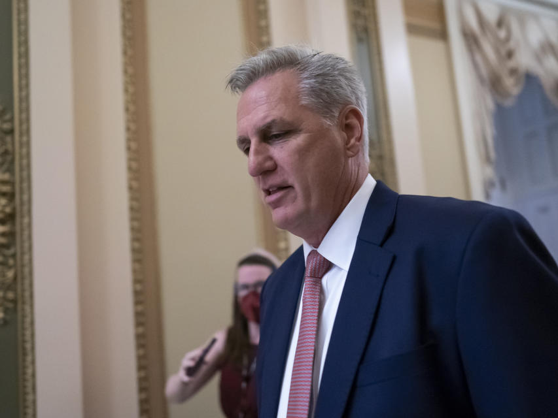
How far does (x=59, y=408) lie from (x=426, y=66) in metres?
3.51

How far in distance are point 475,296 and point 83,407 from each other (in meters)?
2.35

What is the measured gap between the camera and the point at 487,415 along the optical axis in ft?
3.25

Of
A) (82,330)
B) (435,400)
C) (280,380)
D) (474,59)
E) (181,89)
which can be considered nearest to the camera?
(435,400)

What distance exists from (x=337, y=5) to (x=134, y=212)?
195 cm

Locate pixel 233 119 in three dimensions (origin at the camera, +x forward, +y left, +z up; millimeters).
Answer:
(3584, 278, 542)

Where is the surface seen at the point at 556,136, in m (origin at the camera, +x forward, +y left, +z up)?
(5.77, -2.72, 0.72)

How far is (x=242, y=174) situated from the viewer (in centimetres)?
355

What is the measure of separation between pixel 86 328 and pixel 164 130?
1.18 m

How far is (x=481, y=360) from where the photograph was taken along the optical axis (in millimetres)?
1002

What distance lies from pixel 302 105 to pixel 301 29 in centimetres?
269

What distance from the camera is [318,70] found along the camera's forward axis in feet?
4.55

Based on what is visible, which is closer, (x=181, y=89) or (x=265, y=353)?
(x=265, y=353)

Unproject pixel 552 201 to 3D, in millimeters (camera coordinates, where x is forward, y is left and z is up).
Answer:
(5605, -2605, 72)

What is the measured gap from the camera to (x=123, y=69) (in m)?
3.31

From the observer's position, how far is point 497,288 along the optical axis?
1.01m

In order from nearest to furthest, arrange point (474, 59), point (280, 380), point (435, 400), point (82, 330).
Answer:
point (435, 400) < point (280, 380) < point (82, 330) < point (474, 59)

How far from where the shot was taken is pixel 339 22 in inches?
154

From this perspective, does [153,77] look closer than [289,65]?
No

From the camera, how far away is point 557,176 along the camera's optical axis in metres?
5.75

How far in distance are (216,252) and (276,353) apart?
78.4 inches

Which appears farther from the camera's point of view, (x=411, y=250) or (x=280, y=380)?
(x=280, y=380)

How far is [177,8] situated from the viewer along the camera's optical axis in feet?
11.8
